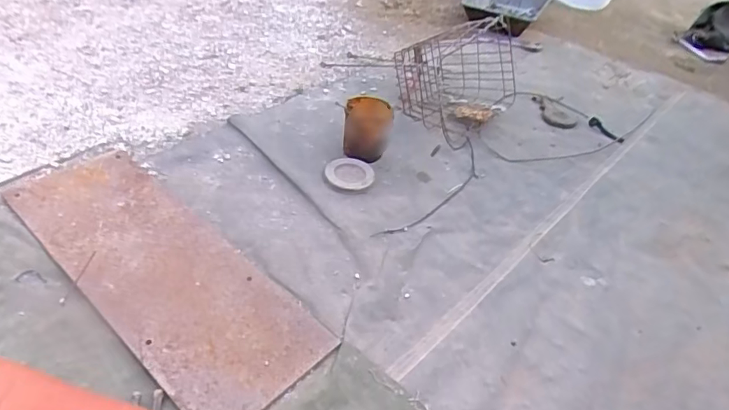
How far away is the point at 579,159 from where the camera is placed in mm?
1326

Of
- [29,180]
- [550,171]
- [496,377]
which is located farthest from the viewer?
[550,171]

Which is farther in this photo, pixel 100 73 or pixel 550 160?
pixel 100 73

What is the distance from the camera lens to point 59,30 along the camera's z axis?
179.8 cm

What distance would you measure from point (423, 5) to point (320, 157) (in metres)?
0.985

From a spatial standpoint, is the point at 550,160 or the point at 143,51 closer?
the point at 550,160

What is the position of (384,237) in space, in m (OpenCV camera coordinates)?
(0.042, 0.067, 1.067)

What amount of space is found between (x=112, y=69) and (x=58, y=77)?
0.164 meters

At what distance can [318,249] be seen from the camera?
1043 mm

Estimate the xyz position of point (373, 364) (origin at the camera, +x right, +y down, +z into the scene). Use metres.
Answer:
(0.014, 0.268, 0.853)

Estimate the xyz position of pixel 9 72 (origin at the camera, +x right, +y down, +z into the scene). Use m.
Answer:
(-1.048, -0.391, 1.502)

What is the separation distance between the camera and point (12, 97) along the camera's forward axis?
141.2 cm

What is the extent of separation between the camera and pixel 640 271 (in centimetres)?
109.6

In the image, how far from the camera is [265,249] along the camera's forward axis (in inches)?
40.09

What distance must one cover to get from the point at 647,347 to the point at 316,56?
130.8 cm

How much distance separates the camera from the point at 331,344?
86.2 centimetres

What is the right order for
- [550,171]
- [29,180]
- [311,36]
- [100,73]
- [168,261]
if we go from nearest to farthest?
[168,261] < [29,180] < [550,171] < [100,73] < [311,36]

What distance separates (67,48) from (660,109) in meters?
1.910

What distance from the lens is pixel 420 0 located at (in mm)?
1831

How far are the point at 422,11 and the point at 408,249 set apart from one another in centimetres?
112.7

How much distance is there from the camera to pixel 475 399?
32.55 inches

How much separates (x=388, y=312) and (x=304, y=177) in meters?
0.425

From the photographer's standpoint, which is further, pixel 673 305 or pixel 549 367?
pixel 673 305
